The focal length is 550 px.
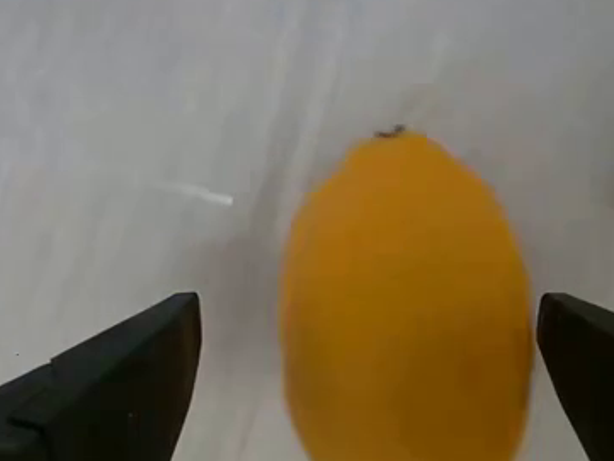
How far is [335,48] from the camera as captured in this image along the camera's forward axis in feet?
0.460

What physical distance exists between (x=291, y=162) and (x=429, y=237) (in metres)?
0.050

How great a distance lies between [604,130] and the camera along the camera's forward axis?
13.5 centimetres

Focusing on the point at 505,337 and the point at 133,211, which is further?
the point at 133,211

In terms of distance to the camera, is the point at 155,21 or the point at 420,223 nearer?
the point at 420,223

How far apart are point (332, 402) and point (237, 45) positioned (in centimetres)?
9.2

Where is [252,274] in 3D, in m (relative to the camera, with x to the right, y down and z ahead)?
(-0.014, 0.012, 0.145)

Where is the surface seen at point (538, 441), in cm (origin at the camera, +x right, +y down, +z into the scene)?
(6.0, 5.5, 14.0)

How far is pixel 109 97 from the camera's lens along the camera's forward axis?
0.481 ft

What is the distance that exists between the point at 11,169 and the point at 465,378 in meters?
0.128

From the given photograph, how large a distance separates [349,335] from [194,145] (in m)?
0.069

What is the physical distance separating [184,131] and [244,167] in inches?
0.72

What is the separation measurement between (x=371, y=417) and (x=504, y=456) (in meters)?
0.027

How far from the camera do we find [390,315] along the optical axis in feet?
0.341

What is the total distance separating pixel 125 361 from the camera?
7.6 centimetres

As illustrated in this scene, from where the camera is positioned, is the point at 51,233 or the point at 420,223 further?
the point at 51,233

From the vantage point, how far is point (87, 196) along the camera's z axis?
0.488ft

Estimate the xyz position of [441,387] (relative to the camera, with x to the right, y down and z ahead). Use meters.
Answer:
(0.025, 0.029, 0.103)

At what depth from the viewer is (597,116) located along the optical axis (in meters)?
0.135

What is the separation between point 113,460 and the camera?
0.073m

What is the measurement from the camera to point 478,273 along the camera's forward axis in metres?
0.105
